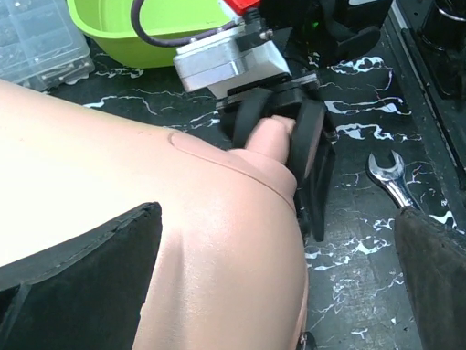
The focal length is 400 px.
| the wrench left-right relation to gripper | Right |
